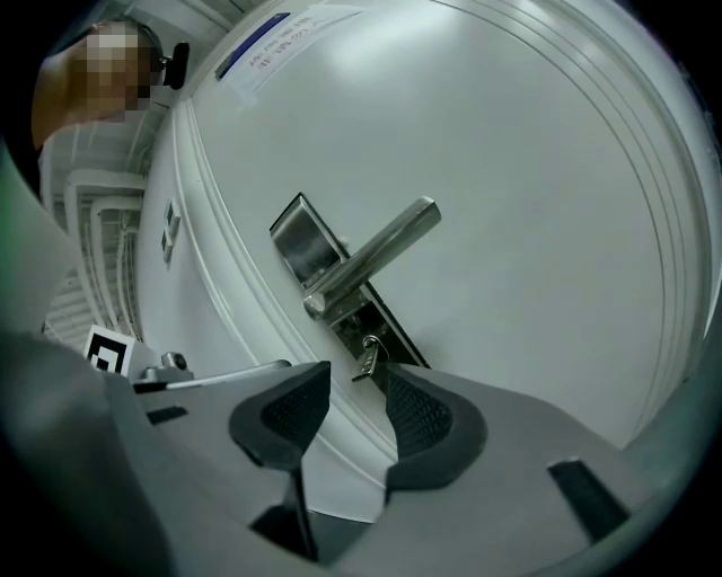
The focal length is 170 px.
So how far away from us is the surface at (498, 365) in this picture? 0.151 metres
How far away does the lever handle at (378, 254) sit from the point where this was shot? 0.110 metres
The steel lock plate at (302, 240) further away than the surface at (370, 426)? no
The surface at (307, 328): less than 0.1 metres from camera? no
distance from camera to the surface at (339, 370)? 0.219 metres
